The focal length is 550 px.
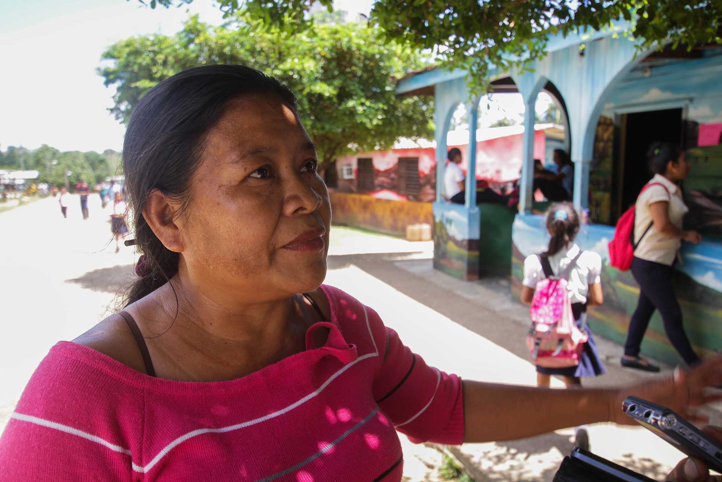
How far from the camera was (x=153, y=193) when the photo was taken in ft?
4.14

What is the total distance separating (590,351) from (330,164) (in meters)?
9.29

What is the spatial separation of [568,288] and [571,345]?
0.40m

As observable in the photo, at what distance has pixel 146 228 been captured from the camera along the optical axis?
1397mm

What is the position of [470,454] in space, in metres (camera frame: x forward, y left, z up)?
(3.62, -0.73, -1.41)

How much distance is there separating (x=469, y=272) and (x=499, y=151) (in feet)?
18.5

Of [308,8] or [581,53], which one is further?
[581,53]

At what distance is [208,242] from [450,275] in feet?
26.8

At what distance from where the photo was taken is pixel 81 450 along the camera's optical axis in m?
0.98

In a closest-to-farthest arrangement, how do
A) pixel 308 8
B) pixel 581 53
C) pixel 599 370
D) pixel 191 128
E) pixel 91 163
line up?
1. pixel 191 128
2. pixel 308 8
3. pixel 599 370
4. pixel 581 53
5. pixel 91 163

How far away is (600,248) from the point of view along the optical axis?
5.79 meters

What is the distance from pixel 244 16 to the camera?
2908 millimetres

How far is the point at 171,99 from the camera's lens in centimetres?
124

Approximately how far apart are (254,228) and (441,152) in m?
8.53

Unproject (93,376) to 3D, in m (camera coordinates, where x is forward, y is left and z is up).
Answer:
(1.04, 0.51, -0.26)

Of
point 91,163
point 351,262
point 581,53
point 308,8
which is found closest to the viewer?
point 308,8

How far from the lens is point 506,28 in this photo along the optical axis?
2812 millimetres

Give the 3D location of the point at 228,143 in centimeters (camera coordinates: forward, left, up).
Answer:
(121, 29, 22)

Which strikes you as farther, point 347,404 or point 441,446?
point 441,446

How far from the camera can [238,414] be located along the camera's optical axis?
1.17 metres

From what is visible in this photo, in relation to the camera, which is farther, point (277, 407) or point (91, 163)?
point (91, 163)

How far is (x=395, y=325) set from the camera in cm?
644

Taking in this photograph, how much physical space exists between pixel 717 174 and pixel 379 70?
5.98 m
